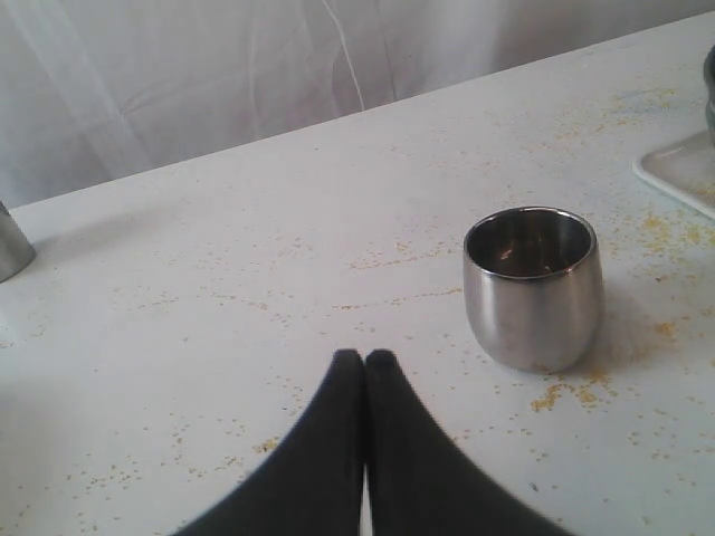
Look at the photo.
Taking the spot at (130, 403) as the reference, the spot at (251, 94) is farther away by 404 mm.
The spot at (305, 481) sits 70 mm from the camera.
The scene depth at the spot at (544, 340) is 289 mm.
In camera coordinates, the spot at (398, 513) has a depth of 63 mm.
